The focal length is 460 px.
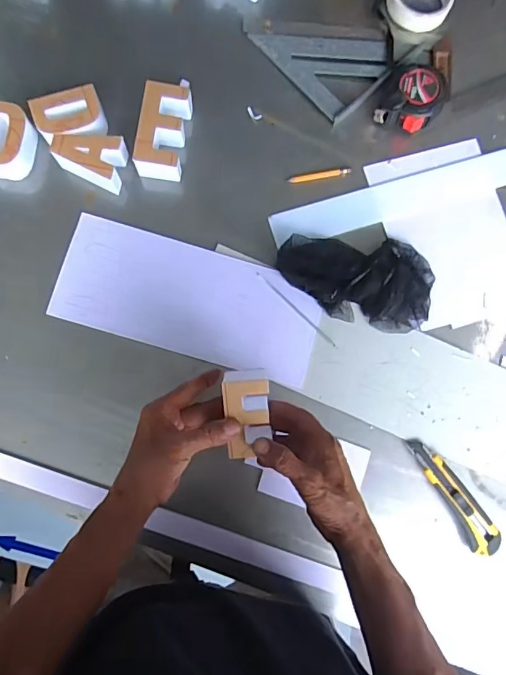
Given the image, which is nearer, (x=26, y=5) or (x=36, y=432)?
(x=36, y=432)

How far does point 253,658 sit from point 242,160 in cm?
56.6

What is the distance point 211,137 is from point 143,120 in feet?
0.331

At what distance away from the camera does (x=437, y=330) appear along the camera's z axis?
24.40 inches

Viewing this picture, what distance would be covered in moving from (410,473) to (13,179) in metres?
0.650

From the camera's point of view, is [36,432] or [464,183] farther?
[464,183]

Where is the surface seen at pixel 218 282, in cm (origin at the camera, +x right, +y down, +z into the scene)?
(-4.4, -7.1, 59.0)

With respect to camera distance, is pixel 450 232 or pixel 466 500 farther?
pixel 450 232

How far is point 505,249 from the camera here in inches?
24.55

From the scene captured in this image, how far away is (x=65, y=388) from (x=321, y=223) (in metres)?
0.396

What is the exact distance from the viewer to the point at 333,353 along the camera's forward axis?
59.4 centimetres

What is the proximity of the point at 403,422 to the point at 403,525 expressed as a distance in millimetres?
134

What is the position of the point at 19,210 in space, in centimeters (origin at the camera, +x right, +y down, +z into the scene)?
(-30.8, -16.7, 60.2)

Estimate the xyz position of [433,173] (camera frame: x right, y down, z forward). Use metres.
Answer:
(0.255, -0.230, 0.642)

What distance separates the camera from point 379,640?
0.401m

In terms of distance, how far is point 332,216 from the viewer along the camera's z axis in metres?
0.616

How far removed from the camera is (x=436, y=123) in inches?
25.38

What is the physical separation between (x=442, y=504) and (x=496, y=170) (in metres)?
0.461

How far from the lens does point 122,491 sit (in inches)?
16.55

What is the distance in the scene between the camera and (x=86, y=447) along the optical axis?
563 mm

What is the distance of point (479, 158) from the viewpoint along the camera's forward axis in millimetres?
644
